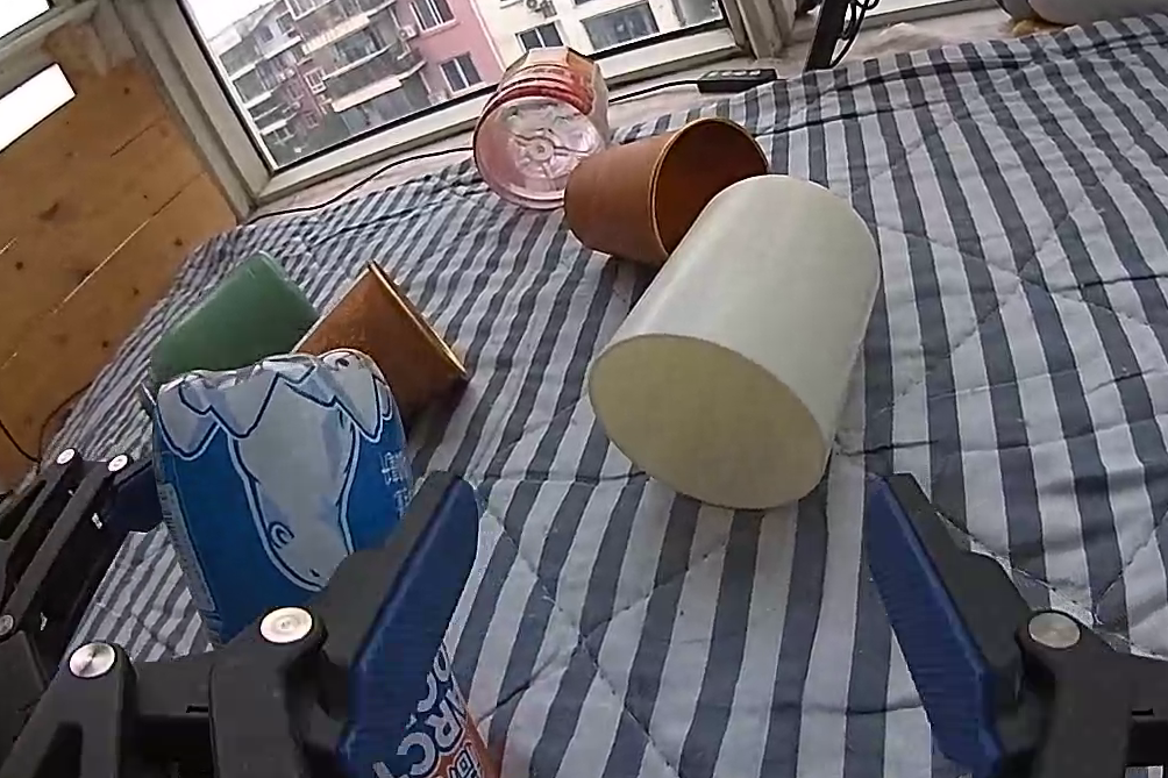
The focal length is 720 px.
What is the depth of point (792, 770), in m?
0.148
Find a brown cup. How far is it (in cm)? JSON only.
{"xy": [664, 186], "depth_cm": 31.9}
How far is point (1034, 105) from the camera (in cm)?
35.2
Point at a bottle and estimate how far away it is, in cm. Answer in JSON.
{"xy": [276, 513], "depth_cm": 12.9}
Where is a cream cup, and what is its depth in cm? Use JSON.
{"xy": [735, 338], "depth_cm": 18.5}
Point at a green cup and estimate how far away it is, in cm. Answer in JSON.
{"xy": [233, 309], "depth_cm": 36.8}
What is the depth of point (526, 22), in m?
0.683
